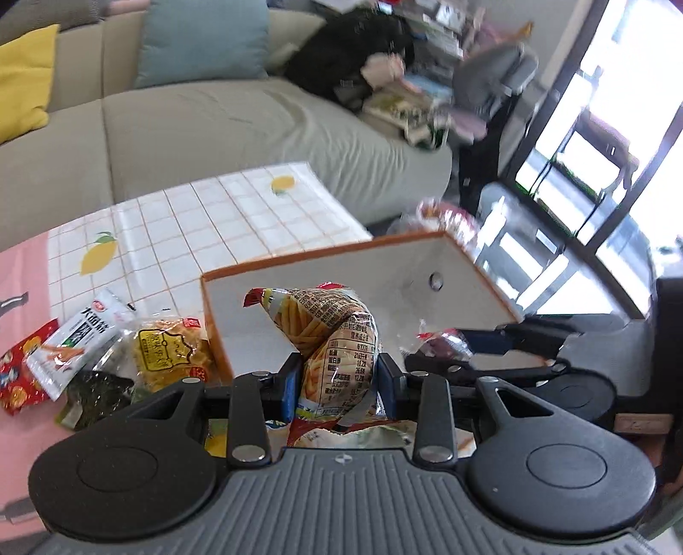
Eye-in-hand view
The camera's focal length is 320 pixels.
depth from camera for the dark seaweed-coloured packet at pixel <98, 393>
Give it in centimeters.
22.4 centimeters
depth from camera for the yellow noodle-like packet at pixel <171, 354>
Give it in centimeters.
27.0 centimeters
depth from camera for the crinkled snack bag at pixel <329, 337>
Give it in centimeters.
12.8 centimeters
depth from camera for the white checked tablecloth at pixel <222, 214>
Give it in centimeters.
45.9 centimeters
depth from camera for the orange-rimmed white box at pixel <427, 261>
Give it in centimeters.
41.6 centimeters
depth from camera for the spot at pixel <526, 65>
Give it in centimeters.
87.8 centimeters
